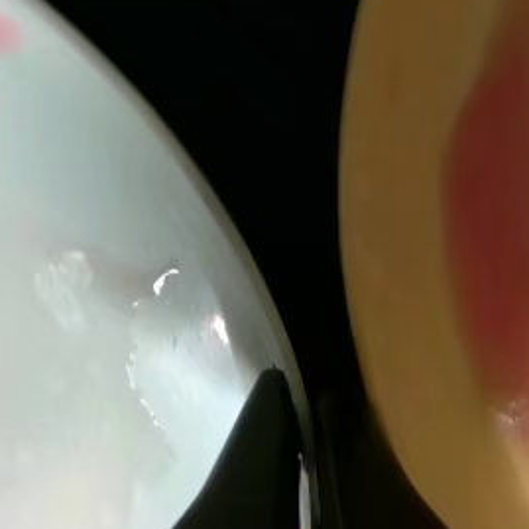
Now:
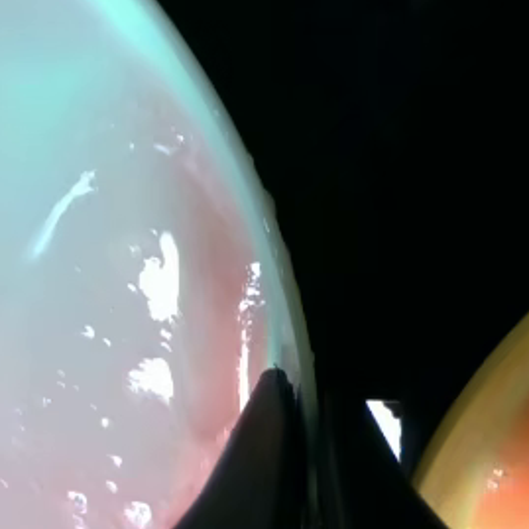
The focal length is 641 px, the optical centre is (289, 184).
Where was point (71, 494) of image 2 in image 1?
out of view
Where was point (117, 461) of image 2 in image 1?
out of view
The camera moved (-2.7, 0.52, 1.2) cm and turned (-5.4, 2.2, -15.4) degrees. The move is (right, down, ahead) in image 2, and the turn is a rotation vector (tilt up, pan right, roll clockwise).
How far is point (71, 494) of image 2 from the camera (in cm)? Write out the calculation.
Match in image 1: out of view, so can't triangulate
Depth ≈ 12.3 cm
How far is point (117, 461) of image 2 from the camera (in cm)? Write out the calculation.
Match in image 1: out of view, so can't triangulate
Depth ≈ 11.9 cm
